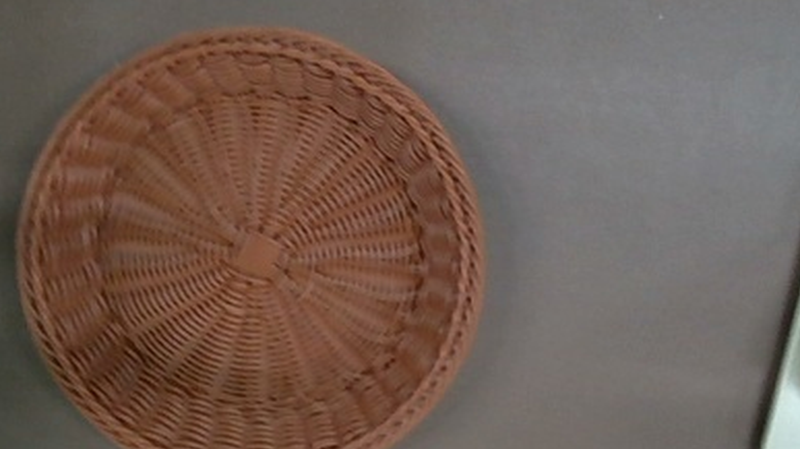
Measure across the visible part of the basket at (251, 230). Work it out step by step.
Physical size ≈ 29.2 cm
Edge pixels: (19, 257), (482, 257)
Size in the image = 482 − 19 = 463 px
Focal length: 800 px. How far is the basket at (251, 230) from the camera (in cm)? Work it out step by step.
Distance from the camera = focal length × physical size / size in the image = 800 × 29.2 / 463 = 50.5 cm
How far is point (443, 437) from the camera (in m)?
0.57
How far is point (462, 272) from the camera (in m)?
0.52
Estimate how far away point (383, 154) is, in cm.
53.4
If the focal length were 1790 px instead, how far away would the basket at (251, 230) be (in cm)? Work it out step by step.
Distance from the camera = focal length × physical size / size in the image = 1790 × 29.2 / 463 = 112.9 cm
